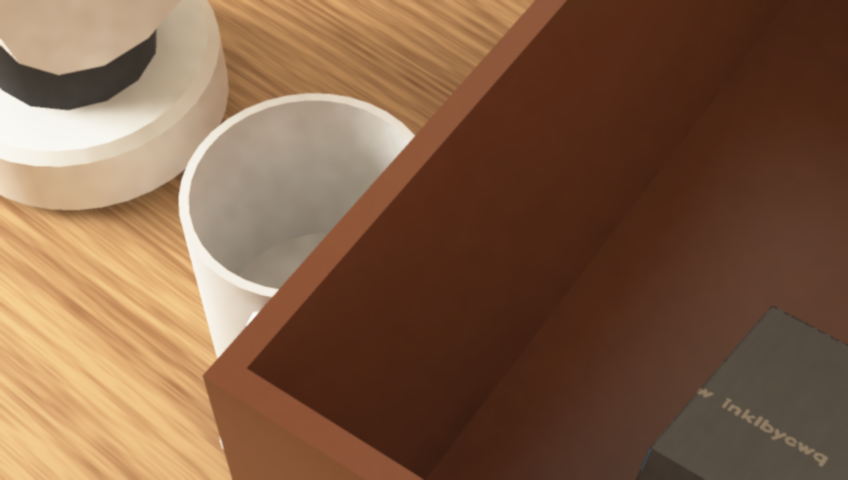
Let me know the depth of the spot at pixel <474, 155>. (Unit: cm) Answer: 39.2 cm
Let me know the depth of the spot at pixel <617, 326>. (Unit: cm) Answer: 53.2 cm
Let me know the depth of the spot at pixel <631, 410>. (Unit: cm) Answer: 51.3 cm
Let me know the depth of the spot at pixel <195, 222>. (Unit: cm) Answer: 48.5 cm
Let me know the depth of the spot at pixel <768, 409>. (Unit: cm) Answer: 41.8 cm
